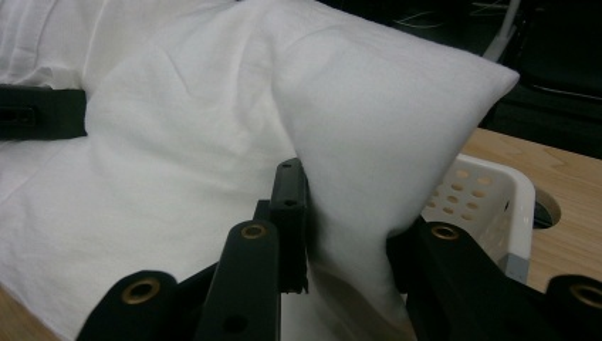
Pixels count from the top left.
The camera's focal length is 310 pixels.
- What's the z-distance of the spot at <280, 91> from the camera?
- approx. 9.7 centimetres
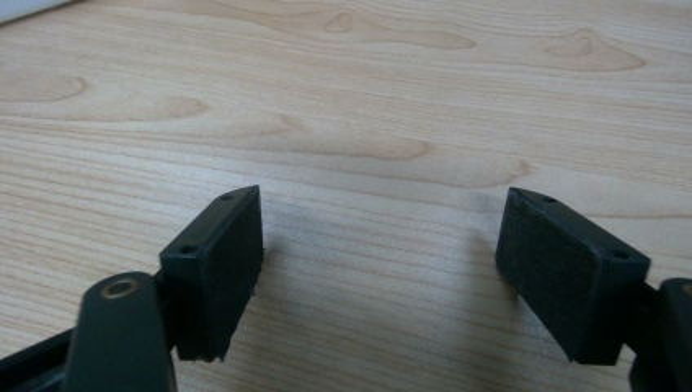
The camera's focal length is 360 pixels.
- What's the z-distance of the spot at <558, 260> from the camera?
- approx. 7.2 centimetres
